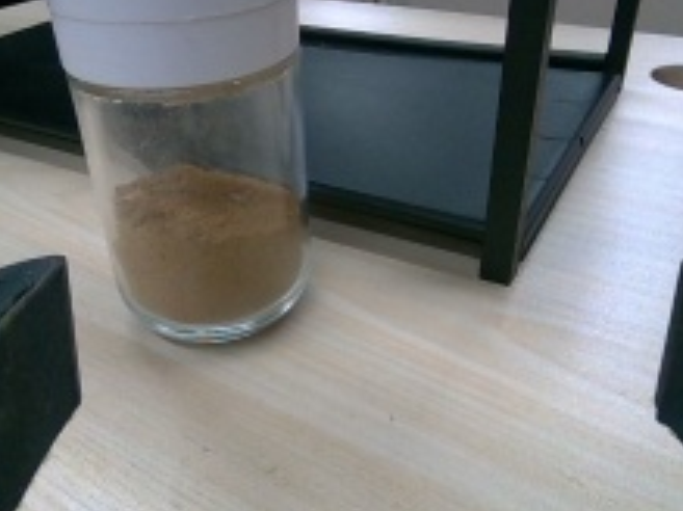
Seen from the camera, the surface at (350, 185) lies at a depth of 28 cm.
From the lens, the surface at (247, 51) is about 17 cm away.
From the viewpoint of this photo, the surface at (148, 316) is 21 cm away.
The camera sees the surface at (247, 253) at a depth of 20 cm.
